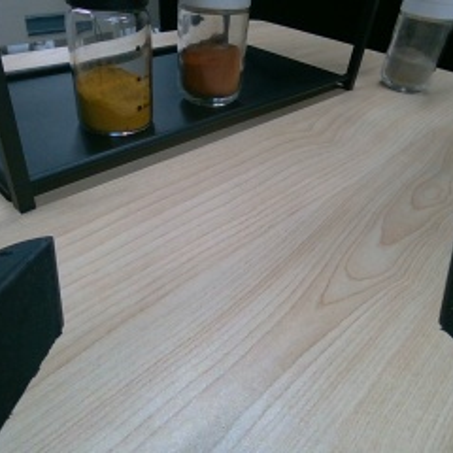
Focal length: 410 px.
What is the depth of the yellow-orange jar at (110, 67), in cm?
29.4
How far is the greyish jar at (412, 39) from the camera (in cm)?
43.4
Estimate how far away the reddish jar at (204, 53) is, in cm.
36.0
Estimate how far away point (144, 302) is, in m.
0.20
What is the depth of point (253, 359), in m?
0.18
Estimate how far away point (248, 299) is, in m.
0.21
